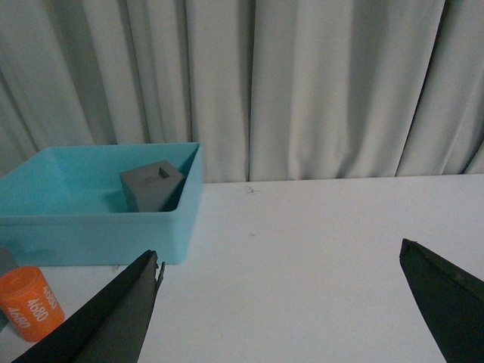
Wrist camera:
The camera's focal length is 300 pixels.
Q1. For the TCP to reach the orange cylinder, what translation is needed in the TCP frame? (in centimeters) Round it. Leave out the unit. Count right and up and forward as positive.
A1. (-24, -21, 14)

